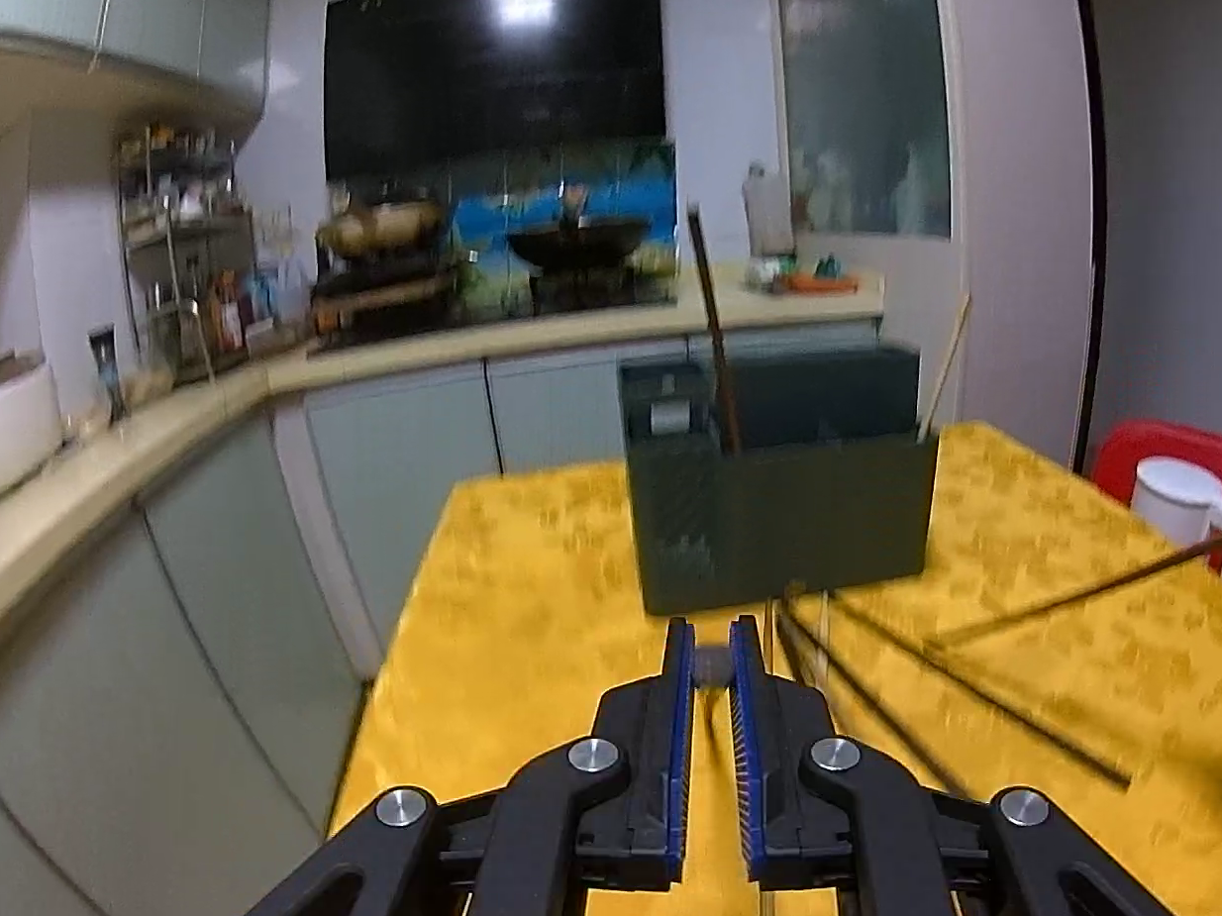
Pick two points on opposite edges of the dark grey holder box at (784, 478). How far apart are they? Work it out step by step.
Real size ≈ 15.5 cm
Opposite edges: (773, 355), (795, 582)
Size in the image = √((795 − 773)² + (582 − 355)²) = 228 px
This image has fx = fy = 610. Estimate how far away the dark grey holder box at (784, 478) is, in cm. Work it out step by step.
Distance = focal length × real size ÷ size in the image = 610 × 15.5 ÷ 228 = 41.5 cm
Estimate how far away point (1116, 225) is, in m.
1.771
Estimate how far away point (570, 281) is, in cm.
129.5
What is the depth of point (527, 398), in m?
1.056
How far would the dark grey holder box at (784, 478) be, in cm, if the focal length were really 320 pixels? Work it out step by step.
Distance = focal length × real size ÷ size in the image = 320 × 15.5 ÷ 228 = 21.8 cm
